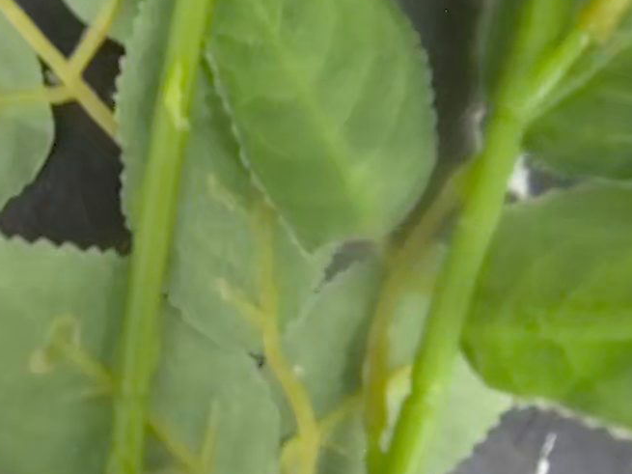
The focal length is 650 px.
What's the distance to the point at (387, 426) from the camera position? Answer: 9.5 centimeters
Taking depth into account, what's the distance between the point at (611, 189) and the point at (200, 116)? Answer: 5.3 centimeters
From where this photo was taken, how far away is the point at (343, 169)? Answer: 8.2 centimeters
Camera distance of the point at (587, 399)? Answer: 9.2 centimeters
